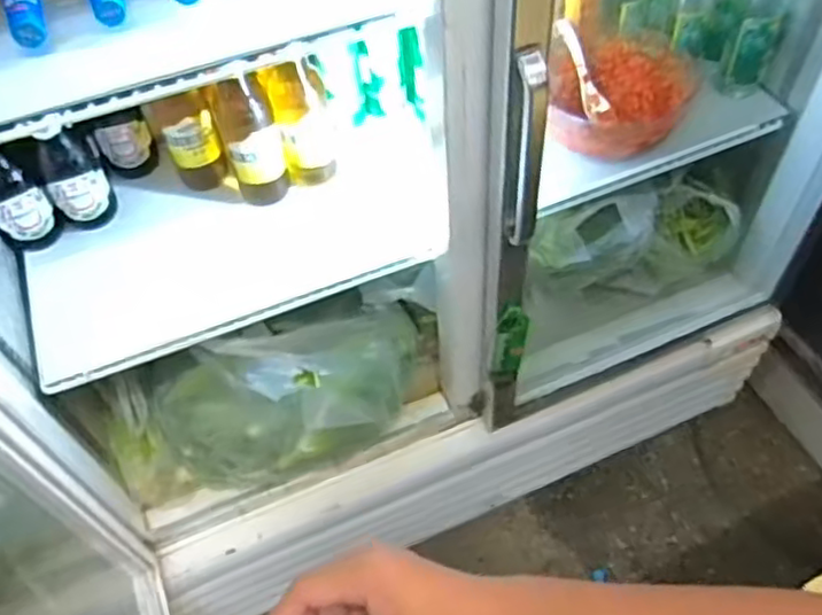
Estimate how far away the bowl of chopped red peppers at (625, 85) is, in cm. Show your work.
Edge pixels: (549, 88), (697, 88)
Real span ~ 20.5 cm
Span in the image = 697 - 549 = 148 px
Focal length ~ 730 px
Depth = focal length * real span / span in the image = 730 * 20.5 / 148 = 101.1 cm
